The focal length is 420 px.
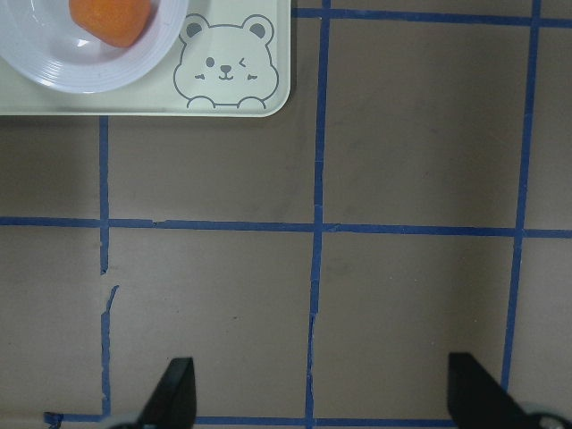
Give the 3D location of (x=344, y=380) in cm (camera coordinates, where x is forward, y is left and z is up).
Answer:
(50.3, -6.8, -20.0)

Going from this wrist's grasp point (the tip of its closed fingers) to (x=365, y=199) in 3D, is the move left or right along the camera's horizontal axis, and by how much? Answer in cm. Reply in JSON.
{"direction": "right", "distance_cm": 7.8}

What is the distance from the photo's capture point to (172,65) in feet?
1.50

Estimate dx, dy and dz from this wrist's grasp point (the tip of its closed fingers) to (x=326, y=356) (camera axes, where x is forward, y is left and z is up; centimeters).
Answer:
(33.8, -3.5, -11.2)

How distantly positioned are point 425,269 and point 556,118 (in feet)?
0.75

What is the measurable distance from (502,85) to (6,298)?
61.4cm

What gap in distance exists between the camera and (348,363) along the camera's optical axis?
1.642ft

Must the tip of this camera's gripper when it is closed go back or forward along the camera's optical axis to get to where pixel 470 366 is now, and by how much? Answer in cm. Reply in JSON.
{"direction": "back", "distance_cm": 2.8}

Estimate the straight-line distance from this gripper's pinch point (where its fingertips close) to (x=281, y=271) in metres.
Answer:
0.33

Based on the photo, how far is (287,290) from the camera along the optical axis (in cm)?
48.8

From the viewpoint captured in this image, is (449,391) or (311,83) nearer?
(449,391)

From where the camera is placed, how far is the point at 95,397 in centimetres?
49.4

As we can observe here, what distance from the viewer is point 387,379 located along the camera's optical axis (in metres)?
0.50

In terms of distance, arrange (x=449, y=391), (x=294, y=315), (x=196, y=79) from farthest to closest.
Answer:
(x=294, y=315), (x=196, y=79), (x=449, y=391)

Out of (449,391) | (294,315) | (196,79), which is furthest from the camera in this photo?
(294,315)

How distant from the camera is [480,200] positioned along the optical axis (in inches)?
18.98

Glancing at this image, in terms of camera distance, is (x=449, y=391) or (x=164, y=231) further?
(x=164, y=231)

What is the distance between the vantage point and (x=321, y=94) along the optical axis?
464mm

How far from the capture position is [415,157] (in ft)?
1.56

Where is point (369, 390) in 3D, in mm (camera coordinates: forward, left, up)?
(505, -99, -213)

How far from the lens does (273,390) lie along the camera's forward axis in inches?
19.75

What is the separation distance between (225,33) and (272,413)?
1.462ft

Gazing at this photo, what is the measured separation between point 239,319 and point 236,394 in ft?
0.31

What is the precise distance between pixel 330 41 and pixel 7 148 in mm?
377

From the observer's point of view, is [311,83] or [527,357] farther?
[527,357]

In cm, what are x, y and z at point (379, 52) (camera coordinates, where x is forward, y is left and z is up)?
(46.1, -10.1, 18.0)

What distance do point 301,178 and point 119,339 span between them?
283 millimetres
